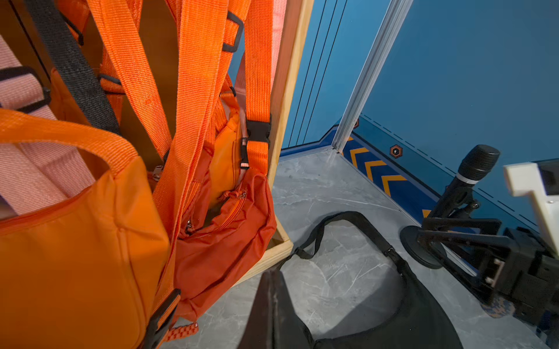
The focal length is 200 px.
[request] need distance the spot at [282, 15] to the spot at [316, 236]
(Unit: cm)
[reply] The vector from the spot at [282, 15] to the spot at [316, 236] has a length of 43.2 centimetres.
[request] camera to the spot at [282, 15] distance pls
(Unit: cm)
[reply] The spot at [282, 15] appears at a camera distance of 24.9 centimetres.
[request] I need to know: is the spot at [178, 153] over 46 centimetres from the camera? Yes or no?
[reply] No
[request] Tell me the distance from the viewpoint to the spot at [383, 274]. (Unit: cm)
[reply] The range from the camera to the spot at [383, 274] is 46.7 centimetres.
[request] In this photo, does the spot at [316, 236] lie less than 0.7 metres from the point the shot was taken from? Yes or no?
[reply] Yes
